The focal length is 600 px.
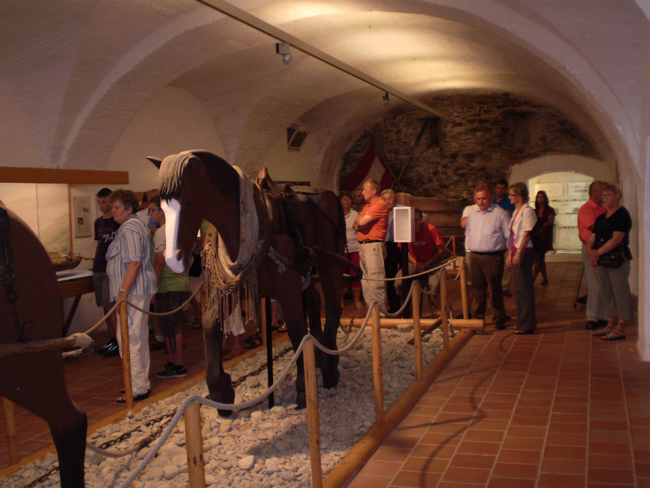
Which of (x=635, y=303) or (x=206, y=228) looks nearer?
(x=206, y=228)

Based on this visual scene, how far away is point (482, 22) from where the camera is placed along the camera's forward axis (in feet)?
18.0

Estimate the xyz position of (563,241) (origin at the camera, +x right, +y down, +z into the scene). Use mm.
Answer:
(6111, -68, 15344)

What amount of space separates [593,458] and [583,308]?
509 cm

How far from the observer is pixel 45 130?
7.07m

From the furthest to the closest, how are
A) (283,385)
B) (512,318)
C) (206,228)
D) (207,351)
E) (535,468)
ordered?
(512,318) → (206,228) → (283,385) → (207,351) → (535,468)

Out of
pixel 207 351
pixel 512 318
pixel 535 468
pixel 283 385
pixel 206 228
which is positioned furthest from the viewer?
pixel 512 318

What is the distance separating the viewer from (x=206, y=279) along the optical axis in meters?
4.11

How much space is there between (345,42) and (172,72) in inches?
105

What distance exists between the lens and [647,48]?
4.66 m

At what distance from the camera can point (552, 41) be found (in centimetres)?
541

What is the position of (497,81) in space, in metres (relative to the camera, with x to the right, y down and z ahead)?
(3.48, -3.29, 12.09)

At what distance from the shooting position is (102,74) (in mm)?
7062

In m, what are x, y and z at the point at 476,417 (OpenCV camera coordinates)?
(1.06, 1.22, 4.19)

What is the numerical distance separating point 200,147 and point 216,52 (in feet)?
8.27

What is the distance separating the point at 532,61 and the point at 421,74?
10.6 ft

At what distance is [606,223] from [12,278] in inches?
215

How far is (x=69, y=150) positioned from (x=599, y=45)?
5887mm

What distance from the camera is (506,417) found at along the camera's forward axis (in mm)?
4156

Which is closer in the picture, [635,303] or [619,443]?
[619,443]

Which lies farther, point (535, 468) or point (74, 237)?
point (74, 237)

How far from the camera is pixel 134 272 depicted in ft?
15.3

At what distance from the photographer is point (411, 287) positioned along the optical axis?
507 centimetres
